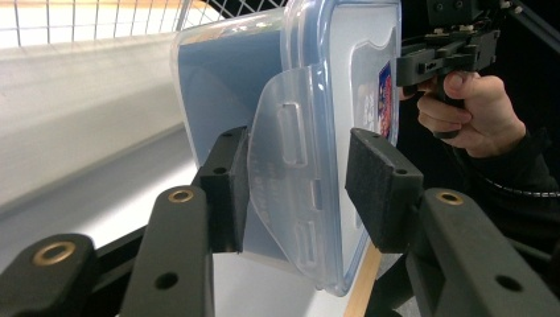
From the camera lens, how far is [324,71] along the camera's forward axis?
4.18 inches

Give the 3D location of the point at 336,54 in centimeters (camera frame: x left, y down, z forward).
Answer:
(-2.7, -5.0, 13.9)

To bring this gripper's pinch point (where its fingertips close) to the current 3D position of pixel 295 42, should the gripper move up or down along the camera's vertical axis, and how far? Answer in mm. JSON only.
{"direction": "up", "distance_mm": 46}

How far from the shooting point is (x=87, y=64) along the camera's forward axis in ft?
1.021

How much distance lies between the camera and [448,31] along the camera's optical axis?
27.1 centimetres

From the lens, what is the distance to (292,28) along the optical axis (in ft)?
0.355

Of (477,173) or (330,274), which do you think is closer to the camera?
(330,274)

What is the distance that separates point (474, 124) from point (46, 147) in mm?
393

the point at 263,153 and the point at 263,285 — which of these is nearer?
the point at 263,153

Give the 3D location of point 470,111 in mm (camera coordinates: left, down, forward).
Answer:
(-187, -46, 279)

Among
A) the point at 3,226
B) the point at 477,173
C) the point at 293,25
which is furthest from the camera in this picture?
the point at 477,173

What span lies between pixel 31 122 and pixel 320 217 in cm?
25.7

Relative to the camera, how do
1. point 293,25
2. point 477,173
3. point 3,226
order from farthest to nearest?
point 477,173
point 3,226
point 293,25

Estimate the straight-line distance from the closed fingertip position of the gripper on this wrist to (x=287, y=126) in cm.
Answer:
1.9

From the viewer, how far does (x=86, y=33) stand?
1.129 feet

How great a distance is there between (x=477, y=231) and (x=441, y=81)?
0.261 meters

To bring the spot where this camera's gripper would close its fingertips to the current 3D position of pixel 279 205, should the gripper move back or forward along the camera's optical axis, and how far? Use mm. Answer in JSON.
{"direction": "forward", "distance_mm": 32}

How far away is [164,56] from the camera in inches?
15.37

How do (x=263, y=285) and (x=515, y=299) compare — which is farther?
(x=263, y=285)

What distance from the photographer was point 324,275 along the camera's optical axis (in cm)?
14.9

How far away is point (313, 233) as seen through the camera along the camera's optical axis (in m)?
0.138

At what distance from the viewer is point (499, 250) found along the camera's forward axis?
0.058m

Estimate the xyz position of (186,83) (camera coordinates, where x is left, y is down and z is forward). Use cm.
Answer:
(5.2, -4.2, 15.9)

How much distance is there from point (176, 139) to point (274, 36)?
0.787 feet

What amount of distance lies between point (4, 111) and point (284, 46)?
0.258 metres

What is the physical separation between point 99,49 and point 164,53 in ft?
0.268

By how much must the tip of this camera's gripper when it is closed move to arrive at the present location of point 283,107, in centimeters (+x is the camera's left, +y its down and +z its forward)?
(0.9, -2.3, 0.6)
